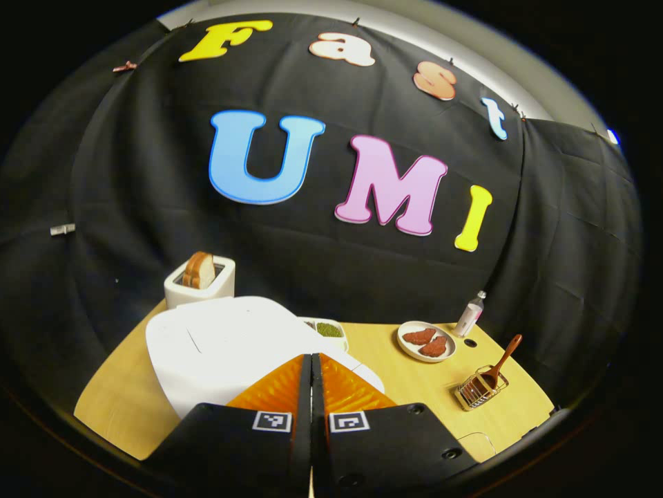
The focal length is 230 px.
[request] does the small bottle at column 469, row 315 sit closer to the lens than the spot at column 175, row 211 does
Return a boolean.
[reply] False
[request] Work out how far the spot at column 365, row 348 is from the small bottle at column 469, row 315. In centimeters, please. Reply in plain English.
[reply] The distance from the spot at column 365, row 348 to the small bottle at column 469, row 315 is 39.8 cm.
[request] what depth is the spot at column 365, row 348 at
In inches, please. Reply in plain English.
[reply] The camera sees the spot at column 365, row 348 at a depth of 22.1 in.
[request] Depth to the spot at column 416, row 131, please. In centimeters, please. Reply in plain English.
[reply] Measured from the camera, the spot at column 416, row 131 is 59.2 cm away.
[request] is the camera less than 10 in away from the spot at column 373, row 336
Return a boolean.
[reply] False
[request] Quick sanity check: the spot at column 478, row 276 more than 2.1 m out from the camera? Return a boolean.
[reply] False
